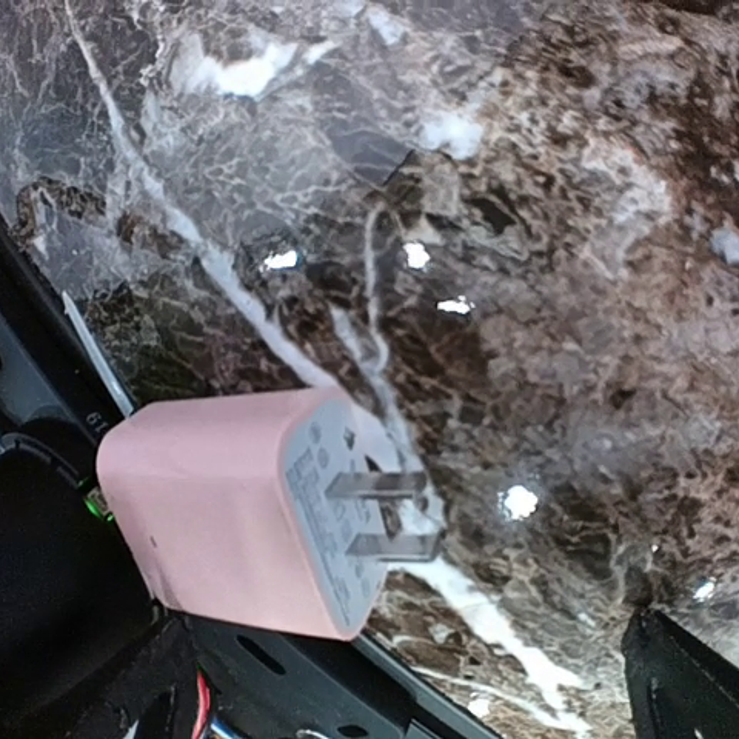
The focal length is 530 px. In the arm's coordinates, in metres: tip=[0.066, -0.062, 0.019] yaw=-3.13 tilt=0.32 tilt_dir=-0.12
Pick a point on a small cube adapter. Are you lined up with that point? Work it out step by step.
Small cube adapter: at (242, 499)
Going straight down, the gripper lands at: (438, 601)
Offset right in the image ≈ -0.023 m
Offset up in the image ≈ 0.040 m
Image right, in the arm's axes = (cos(yaw), sin(yaw)) = (cos(-3.13), sin(-3.13)) = (-1.000, -0.012)
Image up, in the arm's axes = (-sin(yaw), cos(yaw)) = (0.012, -1.000)
Move = offset right · image right + offset up · image up = -0.023 · (-1.000, -0.012) + 0.040 · (0.012, -1.000) = (0.023, -0.040) m
Target = tip + move = (0.066, -0.062) + (0.023, -0.040) = (0.089, -0.102) m
Length of the move = √(0.023² + (-0.040)²) = 0.046 m
Lined up (within 0.02 m)? 0.046 ≥ 0.02, so no
